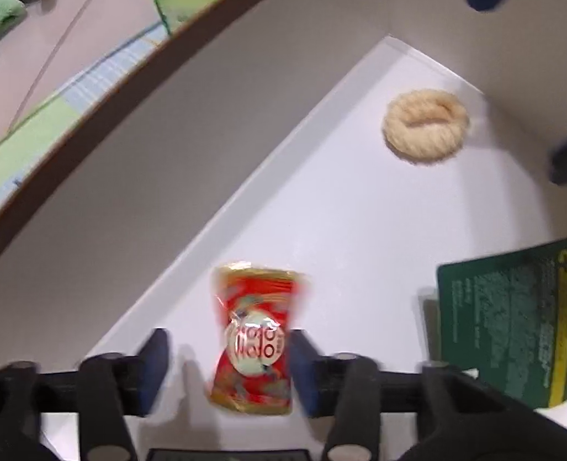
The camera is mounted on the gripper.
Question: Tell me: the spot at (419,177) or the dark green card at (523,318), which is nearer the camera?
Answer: the dark green card at (523,318)

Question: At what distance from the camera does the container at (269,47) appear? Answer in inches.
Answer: 6.3 in

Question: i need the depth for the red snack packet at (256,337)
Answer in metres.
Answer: 0.181 m

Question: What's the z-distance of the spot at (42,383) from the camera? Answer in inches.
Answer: 3.1 in

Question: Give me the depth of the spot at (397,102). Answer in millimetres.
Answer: 223 mm

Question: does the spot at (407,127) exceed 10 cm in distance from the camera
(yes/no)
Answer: yes

